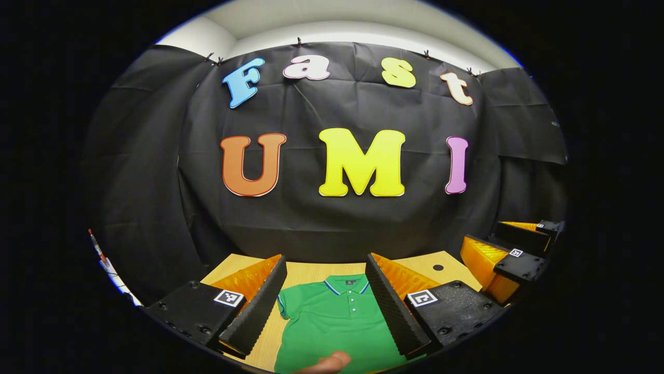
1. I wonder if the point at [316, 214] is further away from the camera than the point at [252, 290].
Yep.
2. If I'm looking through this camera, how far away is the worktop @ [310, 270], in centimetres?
60.9 centimeters.
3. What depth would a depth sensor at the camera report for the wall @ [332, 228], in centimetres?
65.5 centimeters.
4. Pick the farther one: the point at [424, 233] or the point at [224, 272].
The point at [424, 233].
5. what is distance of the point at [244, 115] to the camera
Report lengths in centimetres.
63.4 centimeters.
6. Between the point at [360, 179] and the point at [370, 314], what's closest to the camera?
The point at [370, 314].
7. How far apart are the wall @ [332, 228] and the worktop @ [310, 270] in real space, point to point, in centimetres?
22.0 centimeters.
